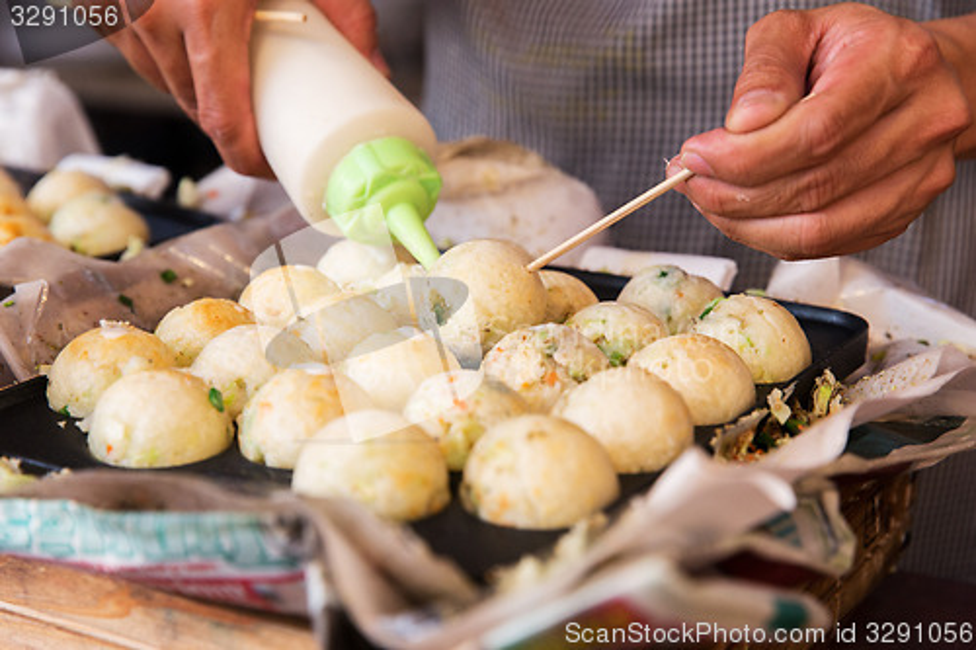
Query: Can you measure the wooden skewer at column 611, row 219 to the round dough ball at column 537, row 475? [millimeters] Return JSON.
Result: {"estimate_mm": 121}
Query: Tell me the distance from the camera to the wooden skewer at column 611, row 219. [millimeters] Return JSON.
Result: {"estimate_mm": 511}
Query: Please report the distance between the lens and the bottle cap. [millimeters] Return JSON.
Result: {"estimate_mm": 559}
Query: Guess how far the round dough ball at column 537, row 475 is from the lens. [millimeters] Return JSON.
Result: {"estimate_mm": 422}
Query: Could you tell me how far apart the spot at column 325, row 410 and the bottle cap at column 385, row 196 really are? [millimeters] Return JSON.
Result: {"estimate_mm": 125}
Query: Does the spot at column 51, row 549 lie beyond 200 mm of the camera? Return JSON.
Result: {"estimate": true}
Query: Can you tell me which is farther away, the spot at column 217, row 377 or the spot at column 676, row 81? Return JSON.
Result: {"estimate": "spot at column 676, row 81"}
